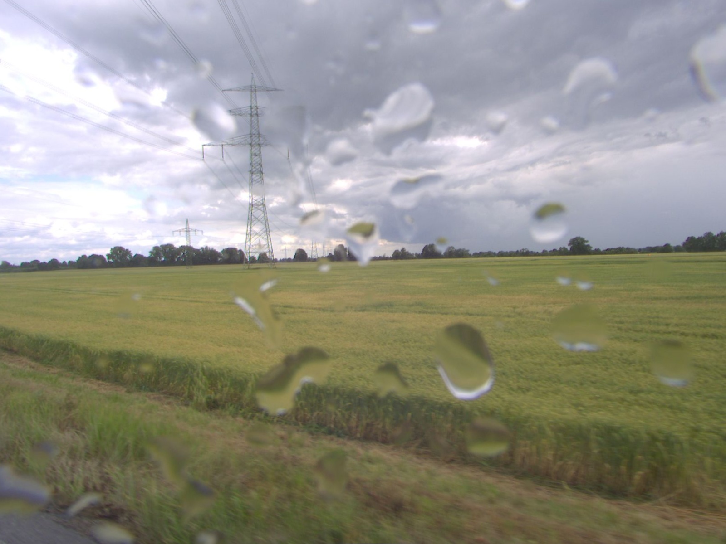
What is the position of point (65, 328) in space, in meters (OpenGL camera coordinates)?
(-10.24, -1.89, -15.44)

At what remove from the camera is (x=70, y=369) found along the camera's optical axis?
1123 cm

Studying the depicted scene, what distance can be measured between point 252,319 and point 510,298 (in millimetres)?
15889

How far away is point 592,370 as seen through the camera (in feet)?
28.6

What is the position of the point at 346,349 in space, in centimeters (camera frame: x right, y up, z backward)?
(-42, -194, -1148)

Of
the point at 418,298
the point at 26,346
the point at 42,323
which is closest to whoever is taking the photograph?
the point at 26,346

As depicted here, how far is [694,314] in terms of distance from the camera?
16.8 metres

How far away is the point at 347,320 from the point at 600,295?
58.2 feet

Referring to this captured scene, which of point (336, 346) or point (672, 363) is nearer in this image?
point (672, 363)

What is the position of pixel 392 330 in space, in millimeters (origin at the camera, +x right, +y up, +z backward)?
(968, -1838, -14425)

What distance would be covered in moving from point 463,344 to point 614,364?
359 cm

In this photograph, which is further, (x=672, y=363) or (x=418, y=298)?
(x=418, y=298)

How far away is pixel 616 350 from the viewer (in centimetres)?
1052

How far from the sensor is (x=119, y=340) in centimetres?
1264

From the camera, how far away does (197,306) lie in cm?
2566

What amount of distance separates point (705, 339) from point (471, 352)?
23.8 feet

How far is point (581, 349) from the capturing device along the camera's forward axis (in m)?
10.7

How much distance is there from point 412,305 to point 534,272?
143ft

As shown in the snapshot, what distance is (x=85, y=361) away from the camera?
11.4 m

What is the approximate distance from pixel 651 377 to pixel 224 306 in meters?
21.5

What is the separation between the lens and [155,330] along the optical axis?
599 inches

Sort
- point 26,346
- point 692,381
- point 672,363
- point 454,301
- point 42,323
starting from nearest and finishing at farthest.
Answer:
point 692,381 → point 672,363 → point 26,346 → point 42,323 → point 454,301

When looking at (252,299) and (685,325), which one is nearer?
(685,325)
